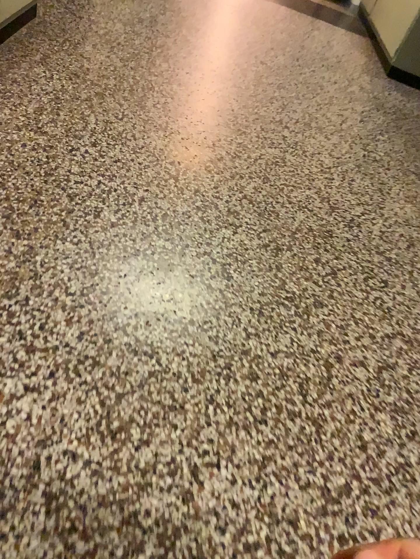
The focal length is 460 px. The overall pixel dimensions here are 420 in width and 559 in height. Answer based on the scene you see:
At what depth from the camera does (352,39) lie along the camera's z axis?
491cm

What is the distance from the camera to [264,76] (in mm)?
3424

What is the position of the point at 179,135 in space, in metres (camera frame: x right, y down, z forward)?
(-0.16, -0.73, 2.45)

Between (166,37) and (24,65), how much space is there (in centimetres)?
126

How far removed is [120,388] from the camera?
1341mm

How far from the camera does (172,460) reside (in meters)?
1.24

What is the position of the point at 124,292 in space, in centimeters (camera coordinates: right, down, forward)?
(-29, 7, 160)

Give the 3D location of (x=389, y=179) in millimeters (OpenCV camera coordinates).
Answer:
(1085, -571, 2801)

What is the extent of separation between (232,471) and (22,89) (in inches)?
79.6

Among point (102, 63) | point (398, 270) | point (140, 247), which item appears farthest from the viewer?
point (102, 63)

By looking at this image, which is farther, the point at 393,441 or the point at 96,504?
the point at 393,441

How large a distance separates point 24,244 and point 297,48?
3.48 metres

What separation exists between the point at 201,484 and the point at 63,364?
508 mm

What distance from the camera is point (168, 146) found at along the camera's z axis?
7.68ft

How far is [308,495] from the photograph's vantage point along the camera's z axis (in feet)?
4.21

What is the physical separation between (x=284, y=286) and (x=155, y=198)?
0.67 m

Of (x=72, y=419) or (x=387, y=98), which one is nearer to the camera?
(x=72, y=419)

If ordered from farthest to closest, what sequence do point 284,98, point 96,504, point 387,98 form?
point 387,98, point 284,98, point 96,504

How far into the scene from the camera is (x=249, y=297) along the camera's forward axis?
176 centimetres

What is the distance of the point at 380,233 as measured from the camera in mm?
2342

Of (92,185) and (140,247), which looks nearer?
(140,247)

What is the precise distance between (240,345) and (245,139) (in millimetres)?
1453

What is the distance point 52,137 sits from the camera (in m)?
2.09
